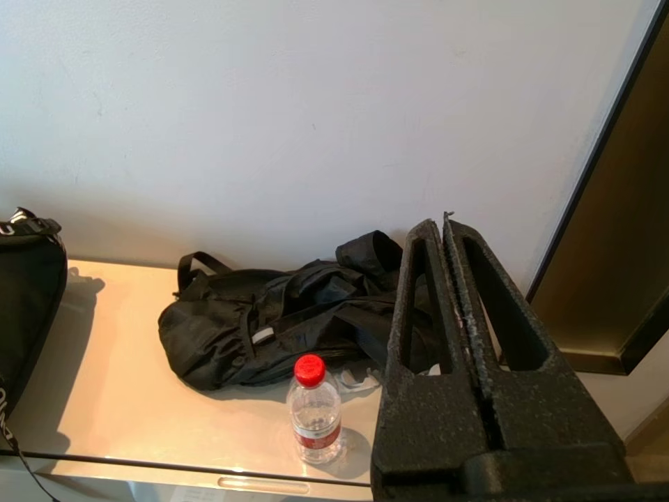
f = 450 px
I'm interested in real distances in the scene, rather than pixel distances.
Input: Between the point at (x=644, y=176) and the point at (x=163, y=209), how far is it? Tell me briefly.
Output: It comes to 81.5 cm.
Input: Between the point at (x=657, y=125) and the point at (x=247, y=247), how far is it? Tell me briefly.
Output: It comes to 70.9 cm.
Input: Between the point at (x=303, y=77) and the point at (x=116, y=276), how far is it? Tell me briefly.
Output: It comes to 56.7 cm.
Input: Identify whichever of the point at (x=116, y=276) and the point at (x=657, y=125) lies farther from the camera. Tell me briefly.
Output: The point at (x=116, y=276) is the more distant one.
Input: Could you estimate how far the point at (x=303, y=77) is from the camera? Tell me briefly.
Output: Its depth is about 61.7 cm.
Input: the depth at the point at (x=287, y=181)? Tell me briefly.
Output: 75.3 cm or so.
